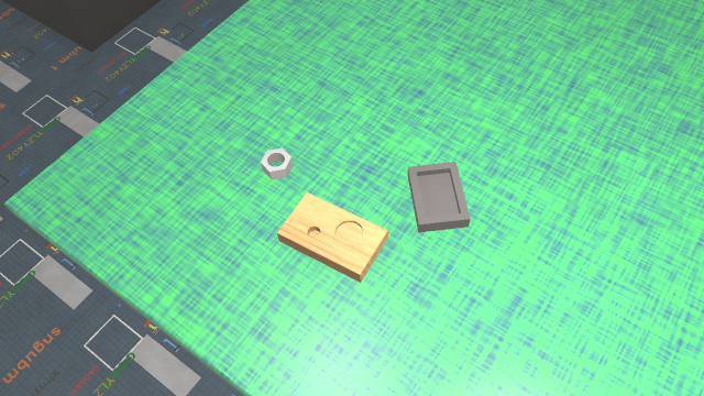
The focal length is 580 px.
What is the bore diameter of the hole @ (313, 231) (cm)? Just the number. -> 1.4
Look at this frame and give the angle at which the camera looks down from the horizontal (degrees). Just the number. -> 56
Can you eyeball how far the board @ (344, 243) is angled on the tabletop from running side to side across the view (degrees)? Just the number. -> 30
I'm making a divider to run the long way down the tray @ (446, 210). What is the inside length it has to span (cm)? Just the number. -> 6.1
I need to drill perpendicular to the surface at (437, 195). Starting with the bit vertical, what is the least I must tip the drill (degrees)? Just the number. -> 0
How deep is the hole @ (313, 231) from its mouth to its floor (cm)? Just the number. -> 0.9
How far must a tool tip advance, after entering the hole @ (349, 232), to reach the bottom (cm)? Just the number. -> 0.4
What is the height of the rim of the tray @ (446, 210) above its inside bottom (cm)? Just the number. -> 0.8
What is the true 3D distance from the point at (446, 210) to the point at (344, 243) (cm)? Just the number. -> 12.0
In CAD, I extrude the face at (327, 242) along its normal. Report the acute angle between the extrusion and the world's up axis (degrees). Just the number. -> 0
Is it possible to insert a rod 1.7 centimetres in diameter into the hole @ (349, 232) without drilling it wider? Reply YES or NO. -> YES
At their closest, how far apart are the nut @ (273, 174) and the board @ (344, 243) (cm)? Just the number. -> 4.4
